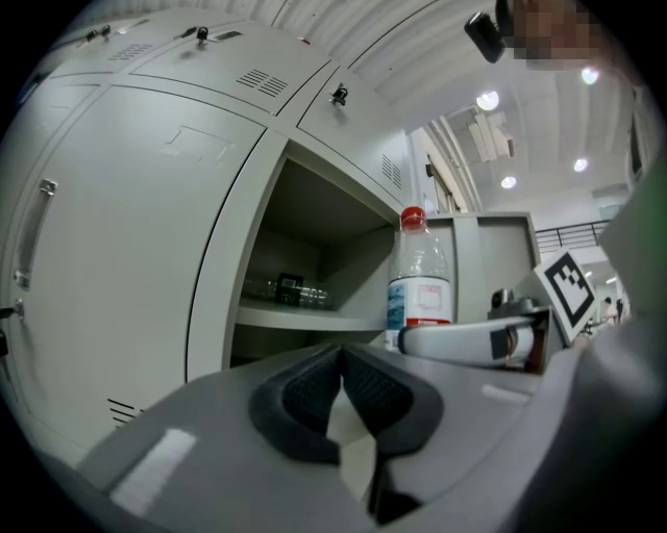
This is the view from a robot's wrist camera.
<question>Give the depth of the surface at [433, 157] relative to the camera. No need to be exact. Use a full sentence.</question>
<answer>The range from the camera to the surface at [433, 157] is 122 inches.</answer>
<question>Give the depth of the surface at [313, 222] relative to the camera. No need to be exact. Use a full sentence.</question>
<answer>The range from the camera to the surface at [313, 222] is 16 inches.</answer>
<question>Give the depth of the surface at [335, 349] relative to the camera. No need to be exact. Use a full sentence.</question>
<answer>The range from the camera to the surface at [335, 349] is 4 inches.</answer>
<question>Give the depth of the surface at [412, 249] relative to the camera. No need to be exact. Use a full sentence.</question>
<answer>The range from the camera to the surface at [412, 249] is 6 inches.</answer>
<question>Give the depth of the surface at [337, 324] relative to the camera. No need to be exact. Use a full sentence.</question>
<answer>The range from the camera to the surface at [337, 324] is 10 inches.</answer>
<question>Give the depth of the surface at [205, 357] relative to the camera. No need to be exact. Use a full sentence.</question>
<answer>The range from the camera to the surface at [205, 357] is 4 inches.</answer>
